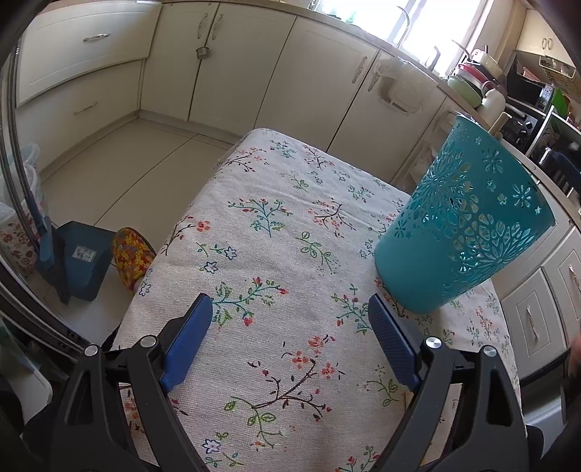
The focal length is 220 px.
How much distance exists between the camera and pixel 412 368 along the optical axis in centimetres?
6.3

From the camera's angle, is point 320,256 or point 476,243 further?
point 320,256

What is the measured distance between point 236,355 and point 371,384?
0.311ft

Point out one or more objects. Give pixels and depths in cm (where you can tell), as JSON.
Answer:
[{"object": "teal perforated basket", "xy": [461, 225], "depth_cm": 12.2}, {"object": "blue dustpan", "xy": [82, 261]}, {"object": "floral tablecloth", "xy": [276, 232], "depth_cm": 18.4}, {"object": "flowered cushion", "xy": [133, 258], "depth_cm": 40.1}]

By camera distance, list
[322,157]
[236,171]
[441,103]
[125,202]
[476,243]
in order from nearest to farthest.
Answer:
1. [476,243]
2. [236,171]
3. [322,157]
4. [125,202]
5. [441,103]

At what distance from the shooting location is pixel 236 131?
1010 millimetres

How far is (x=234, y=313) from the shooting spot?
127 mm

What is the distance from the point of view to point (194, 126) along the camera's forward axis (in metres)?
1.010

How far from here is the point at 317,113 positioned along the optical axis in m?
0.888

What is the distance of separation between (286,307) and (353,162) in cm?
101.9

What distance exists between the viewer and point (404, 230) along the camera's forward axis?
176mm

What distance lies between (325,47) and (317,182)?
82.6 centimetres

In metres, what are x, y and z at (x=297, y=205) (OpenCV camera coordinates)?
(0.008, -0.030, 0.218)

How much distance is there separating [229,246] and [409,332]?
12.6 cm

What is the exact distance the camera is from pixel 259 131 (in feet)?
0.972

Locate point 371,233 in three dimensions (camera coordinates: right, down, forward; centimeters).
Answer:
(9.2, -0.3, 23.8)

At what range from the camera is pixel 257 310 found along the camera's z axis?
134mm
